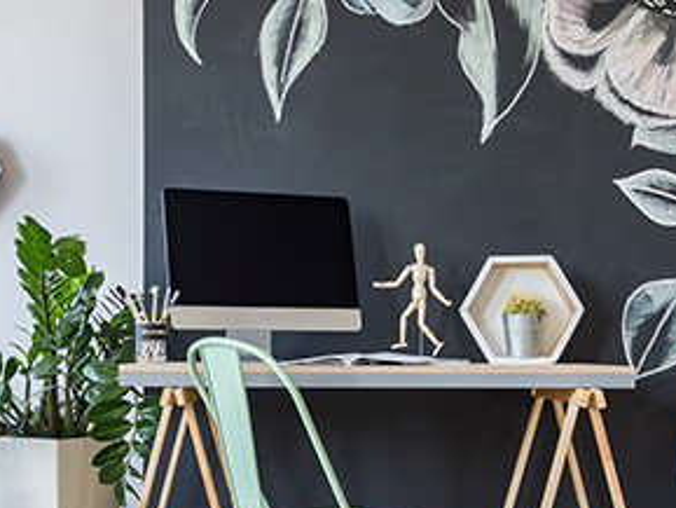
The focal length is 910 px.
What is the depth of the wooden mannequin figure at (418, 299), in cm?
244.7
